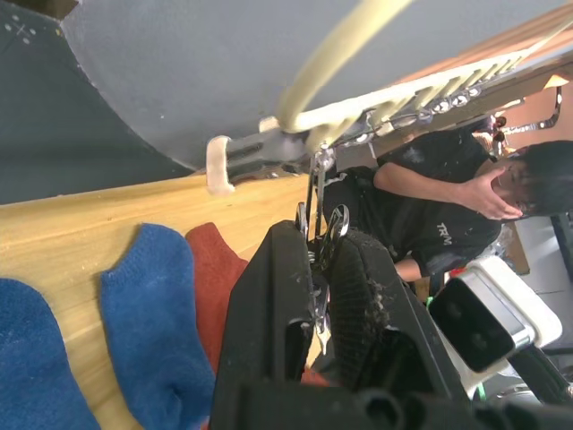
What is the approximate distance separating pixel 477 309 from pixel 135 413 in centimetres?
23.8

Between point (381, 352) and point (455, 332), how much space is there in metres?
0.13

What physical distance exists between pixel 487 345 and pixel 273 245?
0.13 m

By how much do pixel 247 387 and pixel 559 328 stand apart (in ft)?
0.50

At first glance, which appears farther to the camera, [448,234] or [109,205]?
[448,234]

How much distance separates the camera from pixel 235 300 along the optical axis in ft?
0.23

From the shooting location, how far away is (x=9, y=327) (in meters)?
0.21

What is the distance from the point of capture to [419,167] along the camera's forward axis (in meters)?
1.01

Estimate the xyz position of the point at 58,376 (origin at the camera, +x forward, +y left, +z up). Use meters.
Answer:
(0.218, 0.144, -0.100)

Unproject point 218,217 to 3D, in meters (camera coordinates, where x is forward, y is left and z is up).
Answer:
(0.383, 0.076, -0.001)

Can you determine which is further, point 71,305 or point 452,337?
point 71,305

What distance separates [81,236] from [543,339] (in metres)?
0.30

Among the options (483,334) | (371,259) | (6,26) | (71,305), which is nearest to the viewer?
(371,259)

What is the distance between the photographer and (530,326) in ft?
0.49

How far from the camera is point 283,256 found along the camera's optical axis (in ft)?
0.25

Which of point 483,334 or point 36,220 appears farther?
point 36,220

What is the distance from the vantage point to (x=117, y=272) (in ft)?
0.88

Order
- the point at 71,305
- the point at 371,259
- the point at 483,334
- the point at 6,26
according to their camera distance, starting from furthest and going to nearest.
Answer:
the point at 6,26 → the point at 71,305 → the point at 483,334 → the point at 371,259

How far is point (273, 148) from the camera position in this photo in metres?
0.09

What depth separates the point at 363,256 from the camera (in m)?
0.08

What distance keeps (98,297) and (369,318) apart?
0.26 metres

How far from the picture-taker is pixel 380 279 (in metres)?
0.07

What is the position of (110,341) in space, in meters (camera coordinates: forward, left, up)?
(0.253, 0.129, -0.091)
